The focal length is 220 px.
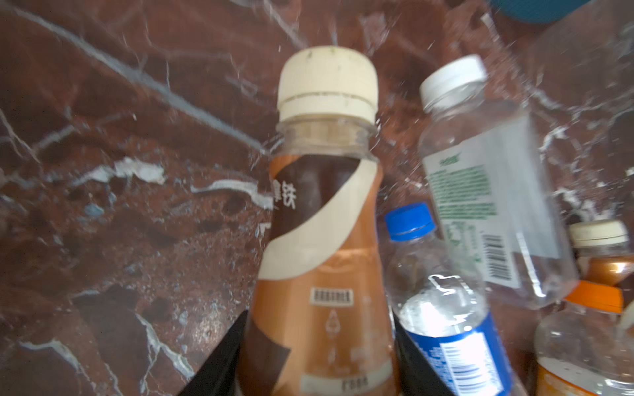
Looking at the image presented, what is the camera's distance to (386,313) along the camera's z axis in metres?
0.07

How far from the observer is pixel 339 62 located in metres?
0.07

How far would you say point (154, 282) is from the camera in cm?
15.2

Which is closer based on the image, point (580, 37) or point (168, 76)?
point (168, 76)

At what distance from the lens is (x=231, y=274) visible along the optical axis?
16.2 centimetres

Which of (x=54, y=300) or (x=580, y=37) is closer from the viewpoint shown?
(x=54, y=300)

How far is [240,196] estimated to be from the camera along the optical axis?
0.547ft

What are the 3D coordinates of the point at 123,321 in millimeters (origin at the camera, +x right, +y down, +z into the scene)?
(-128, 77, 147)

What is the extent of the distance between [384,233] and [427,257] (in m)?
0.04

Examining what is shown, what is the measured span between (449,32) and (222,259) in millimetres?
278

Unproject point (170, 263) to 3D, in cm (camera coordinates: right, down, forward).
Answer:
(-10.1, 4.3, 15.5)

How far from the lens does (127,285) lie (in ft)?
0.49

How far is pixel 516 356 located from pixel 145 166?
0.34 metres

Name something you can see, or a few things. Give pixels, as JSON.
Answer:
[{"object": "brown coffee bottle", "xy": [322, 240]}]

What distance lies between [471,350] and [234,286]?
15.5 cm

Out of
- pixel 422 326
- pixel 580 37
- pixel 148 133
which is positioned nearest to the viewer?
pixel 422 326

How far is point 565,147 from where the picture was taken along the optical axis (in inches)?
9.09

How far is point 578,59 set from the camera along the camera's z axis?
0.24 metres
